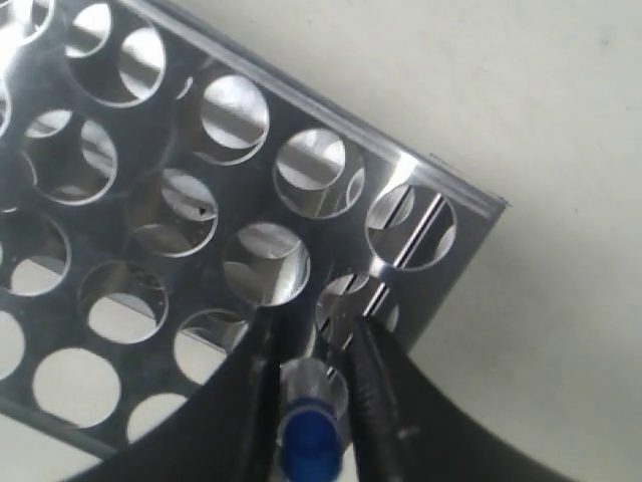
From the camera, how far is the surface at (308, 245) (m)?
0.121
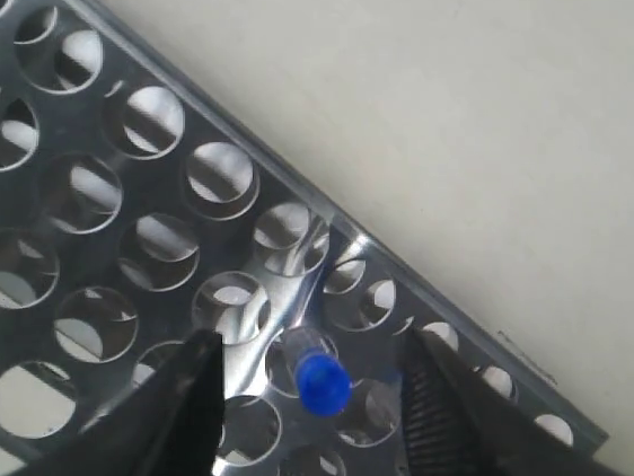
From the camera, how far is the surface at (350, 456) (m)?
0.171
